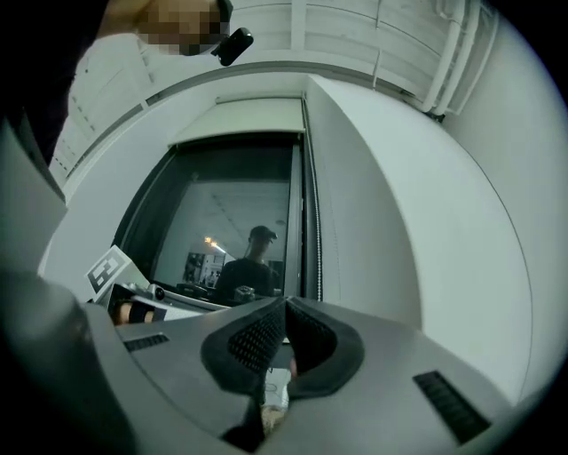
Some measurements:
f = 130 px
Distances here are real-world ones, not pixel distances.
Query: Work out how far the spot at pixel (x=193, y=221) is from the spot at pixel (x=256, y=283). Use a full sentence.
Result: From the spot at pixel (x=193, y=221) to the spot at pixel (x=256, y=283) it is 0.288m.
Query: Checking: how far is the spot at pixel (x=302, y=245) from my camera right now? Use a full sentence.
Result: The picture puts the spot at pixel (x=302, y=245) at a depth of 0.348m.
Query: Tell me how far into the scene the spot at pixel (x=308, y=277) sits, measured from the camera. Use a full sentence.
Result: In camera coordinates, the spot at pixel (x=308, y=277) has a depth of 0.274m.
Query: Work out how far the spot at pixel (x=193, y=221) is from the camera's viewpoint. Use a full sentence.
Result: The camera's distance to the spot at pixel (x=193, y=221) comes out to 0.390m.
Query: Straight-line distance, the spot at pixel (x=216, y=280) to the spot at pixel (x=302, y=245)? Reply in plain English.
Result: Straight-line distance, the spot at pixel (x=216, y=280) to the spot at pixel (x=302, y=245): 0.243m.
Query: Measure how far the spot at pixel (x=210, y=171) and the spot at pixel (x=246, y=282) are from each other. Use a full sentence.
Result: From the spot at pixel (x=210, y=171) to the spot at pixel (x=246, y=282) it is 0.457m.
